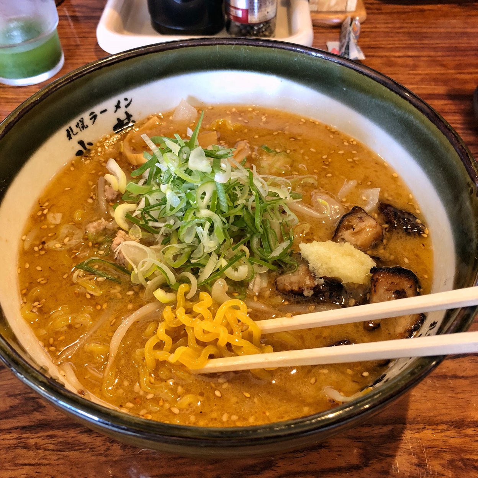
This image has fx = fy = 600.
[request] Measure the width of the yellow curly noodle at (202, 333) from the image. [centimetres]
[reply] About 4.4cm.
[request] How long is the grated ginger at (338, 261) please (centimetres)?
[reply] close to 3.1cm
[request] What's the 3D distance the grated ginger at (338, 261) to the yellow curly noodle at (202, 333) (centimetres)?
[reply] Somewhere around 6.5cm.
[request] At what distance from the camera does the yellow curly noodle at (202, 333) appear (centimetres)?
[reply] About 23.7cm.
